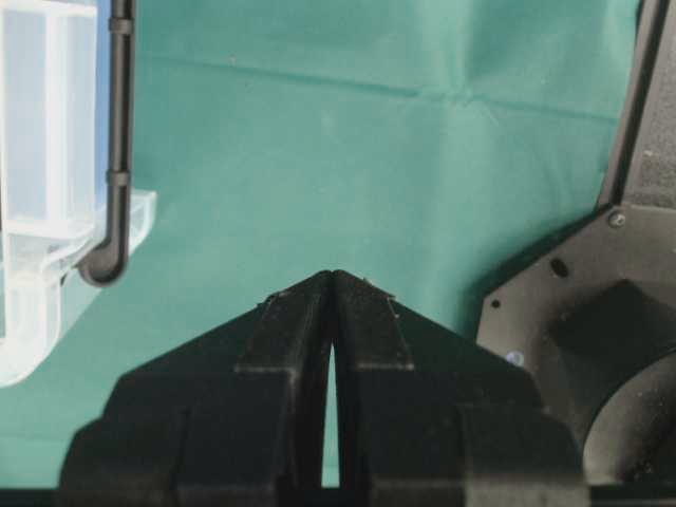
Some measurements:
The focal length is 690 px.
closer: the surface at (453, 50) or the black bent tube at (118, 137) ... The black bent tube at (118, 137)
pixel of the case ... (42, 158)
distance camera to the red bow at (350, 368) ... No red bow visible
